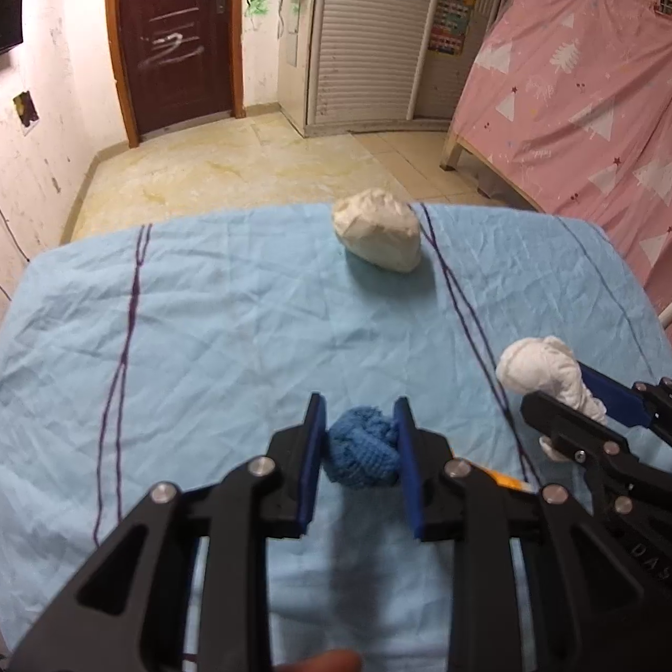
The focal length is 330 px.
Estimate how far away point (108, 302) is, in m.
0.16
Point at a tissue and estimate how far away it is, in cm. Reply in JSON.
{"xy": [543, 370], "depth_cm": 12.7}
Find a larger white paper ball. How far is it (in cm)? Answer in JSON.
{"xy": [378, 230], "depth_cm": 16.8}
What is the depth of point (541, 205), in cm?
123.7
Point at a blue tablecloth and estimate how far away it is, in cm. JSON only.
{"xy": [194, 325], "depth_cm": 16.2}
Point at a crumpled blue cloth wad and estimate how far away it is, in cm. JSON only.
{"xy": [363, 454], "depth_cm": 10.5}
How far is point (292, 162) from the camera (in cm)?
159.9
